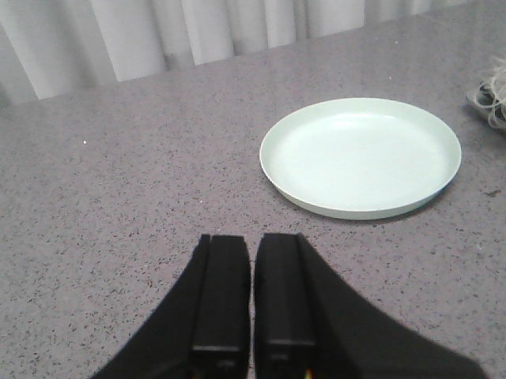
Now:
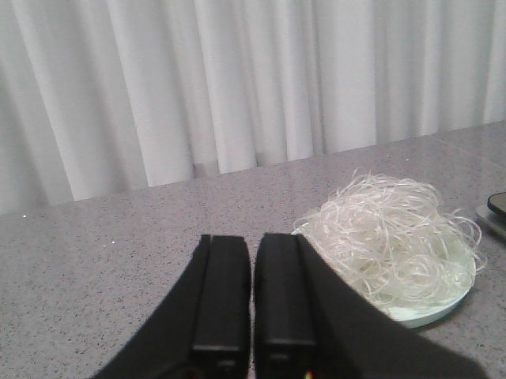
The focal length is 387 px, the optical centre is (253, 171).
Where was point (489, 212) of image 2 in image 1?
[480, 97]
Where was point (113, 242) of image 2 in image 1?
[84, 141]
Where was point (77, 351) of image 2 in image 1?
[58, 253]
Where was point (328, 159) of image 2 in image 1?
[312, 44]
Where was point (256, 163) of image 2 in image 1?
[233, 51]
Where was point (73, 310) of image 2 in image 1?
[49, 213]
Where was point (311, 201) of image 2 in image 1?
[293, 92]
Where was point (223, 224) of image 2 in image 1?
[200, 120]
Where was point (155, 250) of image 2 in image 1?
[130, 149]
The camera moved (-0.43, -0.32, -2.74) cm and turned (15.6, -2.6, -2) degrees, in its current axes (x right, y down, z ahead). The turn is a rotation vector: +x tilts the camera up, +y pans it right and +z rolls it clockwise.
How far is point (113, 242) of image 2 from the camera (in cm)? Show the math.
In image 1: (84, 141)
Lens distortion: small
With the camera's turn undone = (84, 141) rotated by (-15.6, 2.6, 2) degrees = (102, 241)
Parallax in x = 102 - 113 = -11 px
Pixels from centre = 102 - 253 = -151 px
Depth = (focal length · move right - pixels from centre · move ahead) / parallax = (387 · (-0.43) - (-151) · (-2.74)) / (-11) = (-166.41 - 413.74) / (-11) = -580.15 / (-11) = 52.7 cm
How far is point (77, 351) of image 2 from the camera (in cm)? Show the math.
In image 1: (58, 253)
Lens distortion: small
With the camera's turn undone = (58, 253) rotated by (-15.6, 2.6, 2) degrees = (57, 362)
Parallax in x = 57 - 77 = -20 px
Pixels from centre = 57 - 253 = -196 px
Depth = (focal length · move right - pixels from centre · move ahead) / parallax = (387 · (-0.43) - (-196) · (-2.74)) / (-20) = (-166.41 - 537.04) / (-20) = -703.45 / (-20) = 35.2 cm
